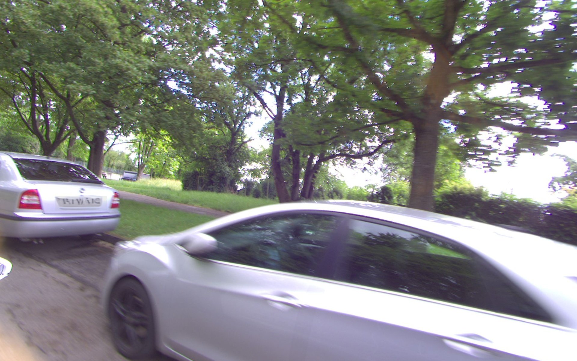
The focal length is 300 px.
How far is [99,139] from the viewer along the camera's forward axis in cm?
1141

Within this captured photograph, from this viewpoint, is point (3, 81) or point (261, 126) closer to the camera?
point (3, 81)

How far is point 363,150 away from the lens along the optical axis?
14.4 m

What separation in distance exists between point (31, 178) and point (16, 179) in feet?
0.65

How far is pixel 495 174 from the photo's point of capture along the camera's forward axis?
6076mm

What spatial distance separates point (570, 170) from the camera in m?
19.2

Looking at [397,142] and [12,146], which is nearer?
[397,142]

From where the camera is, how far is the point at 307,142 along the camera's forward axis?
7.69 m

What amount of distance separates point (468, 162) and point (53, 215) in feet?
24.2

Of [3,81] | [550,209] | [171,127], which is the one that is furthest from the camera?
[3,81]

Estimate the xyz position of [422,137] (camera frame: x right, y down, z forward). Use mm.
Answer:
(2445, -905, 5483)

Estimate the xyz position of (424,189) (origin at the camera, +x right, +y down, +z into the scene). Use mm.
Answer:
(2433, 10, 5366)

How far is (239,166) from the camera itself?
27.2 metres

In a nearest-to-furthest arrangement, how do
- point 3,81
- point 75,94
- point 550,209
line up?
point 75,94 < point 550,209 < point 3,81

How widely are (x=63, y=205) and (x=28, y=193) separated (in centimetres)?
45

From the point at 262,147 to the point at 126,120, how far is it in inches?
1070

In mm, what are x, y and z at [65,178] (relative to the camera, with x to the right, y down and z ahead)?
(-3909, -173, 5178)

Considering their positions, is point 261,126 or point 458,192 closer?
point 458,192

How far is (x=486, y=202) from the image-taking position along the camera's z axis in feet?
42.1

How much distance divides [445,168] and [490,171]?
55.9 ft

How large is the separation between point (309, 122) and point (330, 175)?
17.2m

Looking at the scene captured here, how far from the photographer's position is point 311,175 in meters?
16.8

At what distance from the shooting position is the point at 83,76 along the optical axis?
7.40 m
